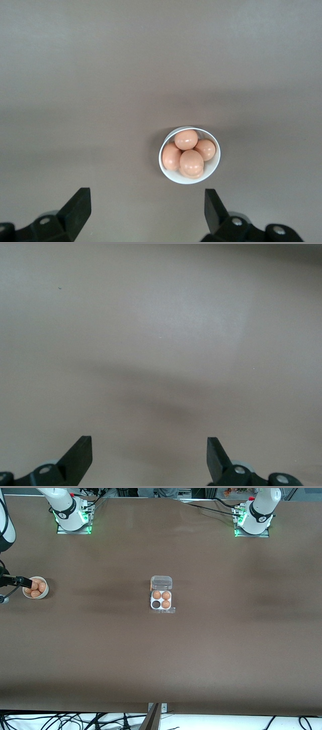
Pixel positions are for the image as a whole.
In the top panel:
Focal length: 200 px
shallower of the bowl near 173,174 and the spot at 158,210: the bowl near 173,174
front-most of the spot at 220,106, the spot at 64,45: the spot at 64,45
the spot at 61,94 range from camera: 35.7 cm
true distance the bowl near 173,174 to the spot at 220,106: 16.2 cm
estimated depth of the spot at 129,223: 45.9 cm
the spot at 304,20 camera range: 35.0 cm
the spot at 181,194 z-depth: 44.6 cm
